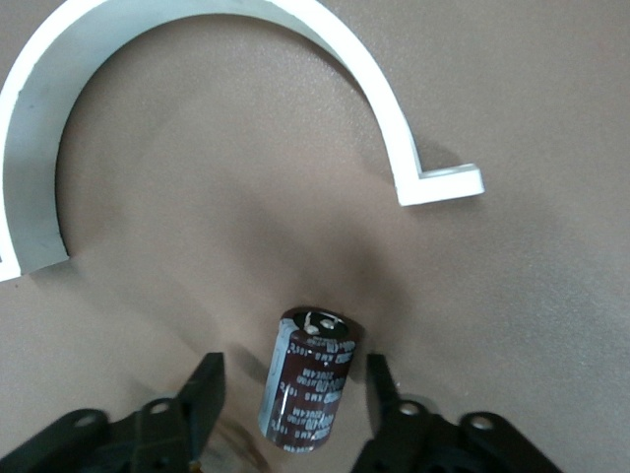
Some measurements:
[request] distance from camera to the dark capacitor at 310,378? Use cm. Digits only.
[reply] 13.4
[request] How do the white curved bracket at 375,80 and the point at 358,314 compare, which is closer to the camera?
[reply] white curved bracket at 375,80
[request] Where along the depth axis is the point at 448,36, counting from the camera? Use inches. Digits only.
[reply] 5.1
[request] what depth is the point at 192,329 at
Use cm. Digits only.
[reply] 16.8
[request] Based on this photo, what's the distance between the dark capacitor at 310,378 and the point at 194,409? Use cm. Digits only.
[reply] 3.9
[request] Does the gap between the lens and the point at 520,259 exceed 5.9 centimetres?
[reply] yes
